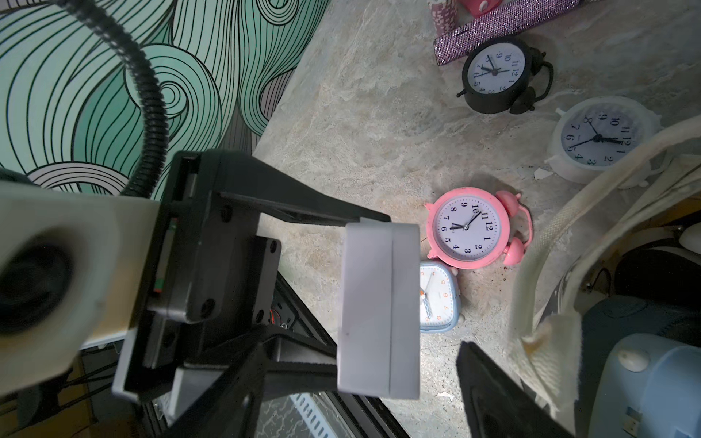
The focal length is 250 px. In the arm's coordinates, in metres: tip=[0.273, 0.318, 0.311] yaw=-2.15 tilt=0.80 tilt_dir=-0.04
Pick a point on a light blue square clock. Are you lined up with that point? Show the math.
Light blue square clock: pixel (438, 296)
Spot straight below the gripper: (358, 356)
Offset right in the image ≈ -0.019 m (measured in the arm's xy plane; from this camera angle, the point appears right of the landing spot)
Offset up in the image ≈ -0.002 m
Image right, in the arm's axes = (cos(yaw), sin(yaw)) = (cos(-2.15), sin(-2.15)) = (-0.547, -0.837)
Image up, in the arm's axes = (-sin(yaw), cos(yaw)) = (0.837, -0.547)
Move = offset right · image right + offset up · image up = -0.019 · (-0.547, -0.837) + (-0.002) · (0.837, -0.547) = (0.009, 0.017) m
Goal = tip + move = (0.273, 0.318) + (0.009, 0.017) = (0.282, 0.335) m
Length of the move = √(0.009² + 0.017²) = 0.019 m
Lined up (within 0.02 m)? 0.019 < 0.02, so yes
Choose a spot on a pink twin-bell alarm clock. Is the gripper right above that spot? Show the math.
Pink twin-bell alarm clock: pixel (470, 227)
Spot straight below the gripper: (358, 356)
Offset right in the image ≈ 0.029 m
Offset up in the image ≈ 0.088 m
Image right, in the arm's axes = (cos(yaw), sin(yaw)) = (cos(-2.15), sin(-2.15)) = (-0.547, -0.837)
Image up, in the arm's axes = (-sin(yaw), cos(yaw)) = (0.837, -0.547)
Move = offset right · image right + offset up · image up = 0.029 · (-0.547, -0.837) + 0.088 · (0.837, -0.547) = (0.058, -0.072) m
Goal = tip + move = (0.273, 0.318) + (0.058, -0.072) = (0.331, 0.246) m
Length of the move = √(0.058² + (-0.072)²) = 0.092 m
Lined up (within 0.02 m)? 0.092 ≥ 0.02, so no
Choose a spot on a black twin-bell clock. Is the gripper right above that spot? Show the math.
Black twin-bell clock: pixel (493, 74)
Spot straight below the gripper: (358, 356)
Offset right in the image ≈ 0.075 m
Offset up in the image ≈ 0.288 m
Image right, in the arm's axes = (cos(yaw), sin(yaw)) = (cos(-2.15), sin(-2.15)) = (-0.547, -0.837)
Image up, in the arm's axes = (-sin(yaw), cos(yaw)) = (0.837, -0.547)
Move = offset right · image right + offset up · image up = 0.075 · (-0.547, -0.837) + 0.288 · (0.837, -0.547) = (0.200, -0.220) m
Goal = tip + move = (0.273, 0.318) + (0.200, -0.220) = (0.473, 0.098) m
Length of the move = √(0.200² + (-0.220)²) = 0.297 m
Lined up (within 0.02 m)? 0.297 ≥ 0.02, so no
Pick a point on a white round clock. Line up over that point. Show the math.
White round clock: pixel (599, 139)
Spot straight below the gripper: (358, 356)
Offset right in the image ≈ 0.172 m
Offset up in the image ≈ 0.171 m
Image right, in the arm's axes = (cos(yaw), sin(yaw)) = (cos(-2.15), sin(-2.15)) = (-0.547, -0.837)
Image up, in the arm's axes = (-sin(yaw), cos(yaw)) = (0.837, -0.547)
Move = offset right · image right + offset up · image up = 0.172 · (-0.547, -0.837) + 0.171 · (0.837, -0.547) = (0.049, -0.238) m
Goal = tip + move = (0.273, 0.318) + (0.049, -0.238) = (0.322, 0.080) m
Length of the move = √(0.049² + (-0.238)²) = 0.243 m
Lined up before the move (within 0.02 m)? 0.243 ≥ 0.02, so no
